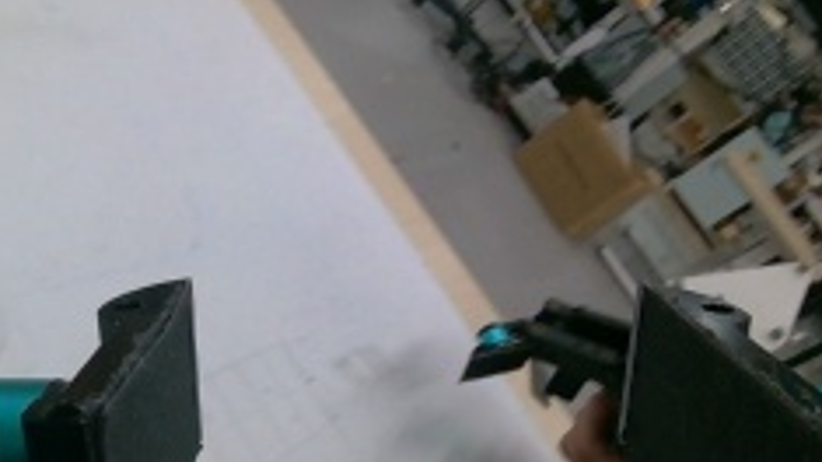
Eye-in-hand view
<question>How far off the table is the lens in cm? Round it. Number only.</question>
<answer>23</answer>
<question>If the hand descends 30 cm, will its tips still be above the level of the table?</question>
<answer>No</answer>
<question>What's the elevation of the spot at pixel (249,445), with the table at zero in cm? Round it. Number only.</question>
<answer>0</answer>
